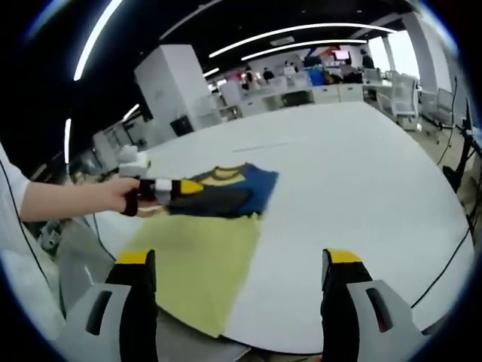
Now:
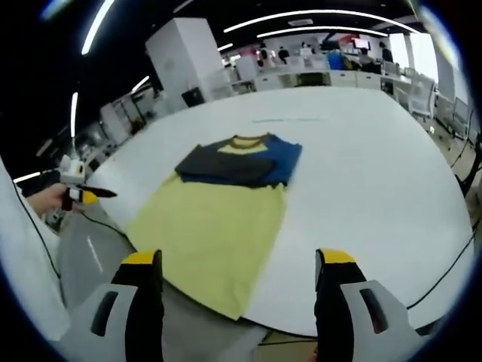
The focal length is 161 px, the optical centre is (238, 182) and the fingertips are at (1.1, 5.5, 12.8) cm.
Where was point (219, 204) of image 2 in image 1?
[199, 235]
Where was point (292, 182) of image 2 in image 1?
[267, 210]
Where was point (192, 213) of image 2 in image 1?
[175, 244]
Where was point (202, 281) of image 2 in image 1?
[186, 304]
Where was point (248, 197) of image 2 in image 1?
[225, 228]
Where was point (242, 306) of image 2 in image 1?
[222, 325]
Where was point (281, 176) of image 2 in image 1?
[255, 205]
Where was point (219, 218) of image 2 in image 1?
[199, 248]
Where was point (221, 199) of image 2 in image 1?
[201, 230]
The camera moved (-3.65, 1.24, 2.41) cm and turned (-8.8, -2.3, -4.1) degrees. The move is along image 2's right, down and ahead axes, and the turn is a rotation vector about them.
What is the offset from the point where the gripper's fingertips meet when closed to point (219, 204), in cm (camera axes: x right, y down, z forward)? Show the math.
In image 1: (199, 235)
Lens distortion: too large to triangulate
Depth by eye ≈ 30.9 cm
Right of the camera ≈ -3.7 cm
Down from the camera ≈ 4.4 cm
Offset = (right, down, depth) - fingertips = (-3.7, 4.4, 30.9) - (1.1, 5.5, 12.8) = (-4.8, -1.1, 18.1) cm
Between the fingers? no
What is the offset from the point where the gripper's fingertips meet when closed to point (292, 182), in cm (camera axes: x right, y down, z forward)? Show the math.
In image 1: (267, 210)
Lens distortion: too large to triangulate
Depth by eye ≈ 30.2 cm
Right of the camera ≈ 10.6 cm
Down from the camera ≈ 0.2 cm
Offset = (right, down, depth) - fingertips = (10.6, 0.2, 30.2) - (1.1, 5.5, 12.8) = (9.5, -5.3, 17.4) cm
Between the fingers? no
